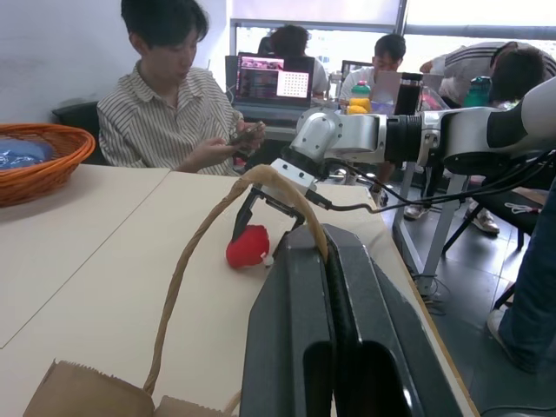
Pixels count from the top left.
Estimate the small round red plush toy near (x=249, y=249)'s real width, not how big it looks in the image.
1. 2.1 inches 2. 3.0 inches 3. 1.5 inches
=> 1.
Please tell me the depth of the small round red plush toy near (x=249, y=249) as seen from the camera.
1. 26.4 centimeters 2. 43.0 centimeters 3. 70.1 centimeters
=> 2.
